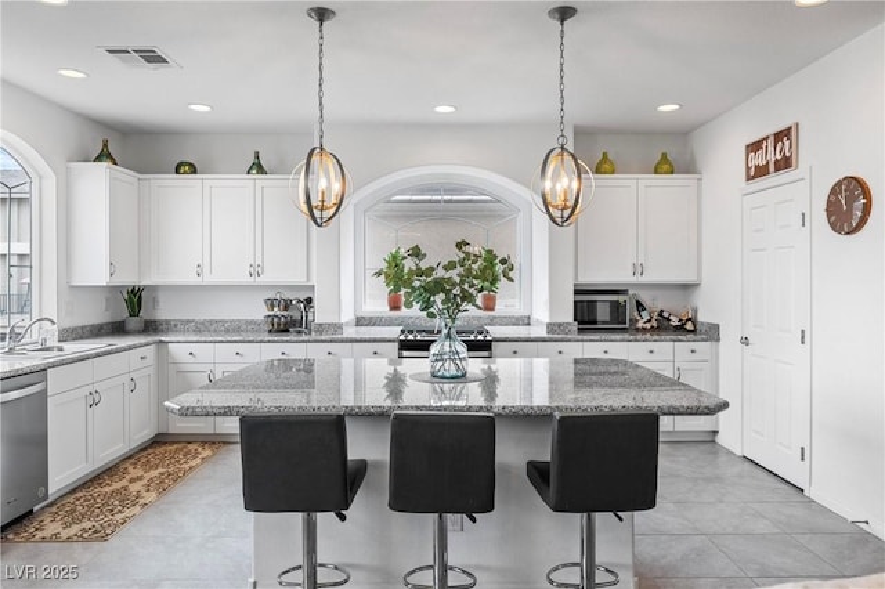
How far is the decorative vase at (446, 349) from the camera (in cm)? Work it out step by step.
Edges: (448, 319), (449, 380)
Real span ≈ 28.1 cm
Span in pixels = √((449 − 448)² + (380 − 319)²) = 61 px
Focal length ≈ 640 px
Depth = focal length × real span / span in pixels = 640 × 28.1 / 61 = 294.8 cm
